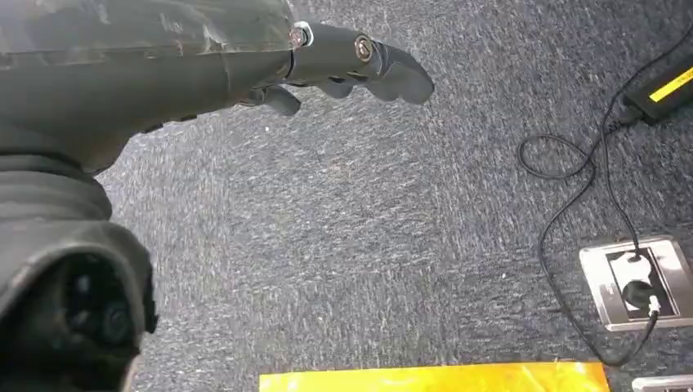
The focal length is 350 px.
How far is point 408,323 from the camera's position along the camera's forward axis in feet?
1.791

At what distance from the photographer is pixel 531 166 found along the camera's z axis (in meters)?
0.525

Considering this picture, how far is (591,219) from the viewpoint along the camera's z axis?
0.476 meters

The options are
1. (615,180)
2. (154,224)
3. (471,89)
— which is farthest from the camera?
(154,224)

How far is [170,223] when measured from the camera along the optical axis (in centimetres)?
84.0

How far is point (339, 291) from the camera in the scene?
609 mm

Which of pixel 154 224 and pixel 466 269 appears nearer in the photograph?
pixel 466 269

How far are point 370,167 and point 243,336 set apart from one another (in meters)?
0.401

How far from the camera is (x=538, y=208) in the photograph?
1.664 ft

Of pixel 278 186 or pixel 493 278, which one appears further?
pixel 278 186

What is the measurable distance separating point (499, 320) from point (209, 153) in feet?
2.321

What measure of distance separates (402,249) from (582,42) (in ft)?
1.403

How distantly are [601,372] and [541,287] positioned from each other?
0.386 ft

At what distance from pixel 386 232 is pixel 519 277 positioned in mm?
215

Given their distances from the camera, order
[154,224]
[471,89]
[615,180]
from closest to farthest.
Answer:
[615,180] < [471,89] < [154,224]

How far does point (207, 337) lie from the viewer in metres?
0.698

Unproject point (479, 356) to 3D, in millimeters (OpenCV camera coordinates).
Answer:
(181, 227, 494)

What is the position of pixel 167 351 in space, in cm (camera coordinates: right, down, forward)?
(-39.1, 32.7, 73.2)

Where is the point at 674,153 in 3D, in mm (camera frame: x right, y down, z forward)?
(424, -57, 455)

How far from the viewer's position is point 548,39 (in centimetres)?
55.9

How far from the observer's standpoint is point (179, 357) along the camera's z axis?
713 mm

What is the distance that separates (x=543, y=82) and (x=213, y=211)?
2.275 ft
